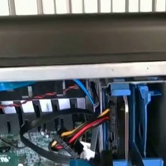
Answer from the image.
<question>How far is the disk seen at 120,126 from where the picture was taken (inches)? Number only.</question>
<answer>8.3</answer>
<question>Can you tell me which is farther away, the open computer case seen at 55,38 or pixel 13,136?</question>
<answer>pixel 13,136</answer>
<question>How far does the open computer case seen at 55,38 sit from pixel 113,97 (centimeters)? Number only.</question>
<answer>7.2</answer>
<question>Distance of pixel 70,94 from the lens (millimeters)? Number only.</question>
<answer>257</answer>
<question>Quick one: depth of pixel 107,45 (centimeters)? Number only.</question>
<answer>17.6</answer>
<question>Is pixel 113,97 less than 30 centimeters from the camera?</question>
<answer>Yep</answer>
